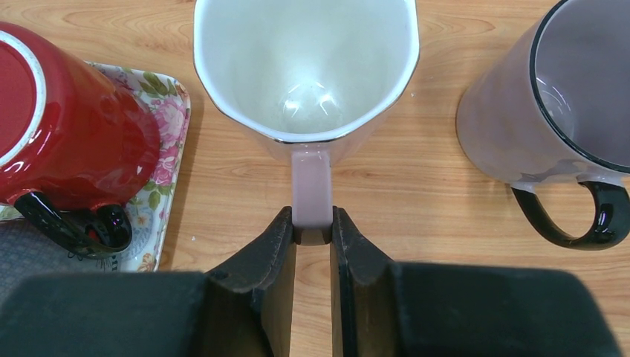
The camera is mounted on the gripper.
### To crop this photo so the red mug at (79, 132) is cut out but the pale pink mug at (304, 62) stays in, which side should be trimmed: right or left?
Left

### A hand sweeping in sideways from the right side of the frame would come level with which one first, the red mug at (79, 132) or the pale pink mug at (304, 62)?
The pale pink mug

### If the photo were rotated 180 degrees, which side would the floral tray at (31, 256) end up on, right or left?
Right

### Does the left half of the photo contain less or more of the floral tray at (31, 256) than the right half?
More

